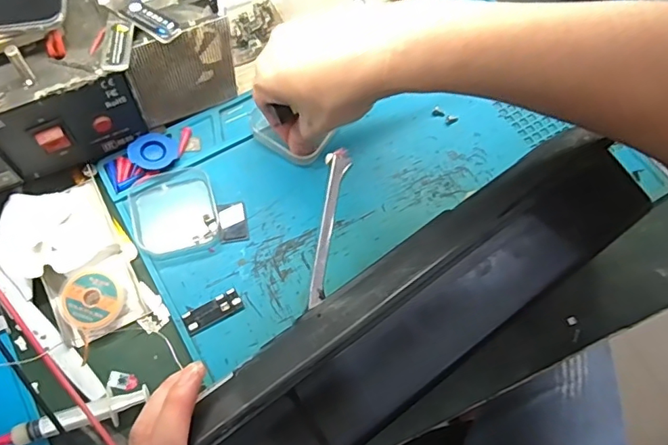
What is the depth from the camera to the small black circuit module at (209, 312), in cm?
36.0
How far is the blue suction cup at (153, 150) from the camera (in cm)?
39.9
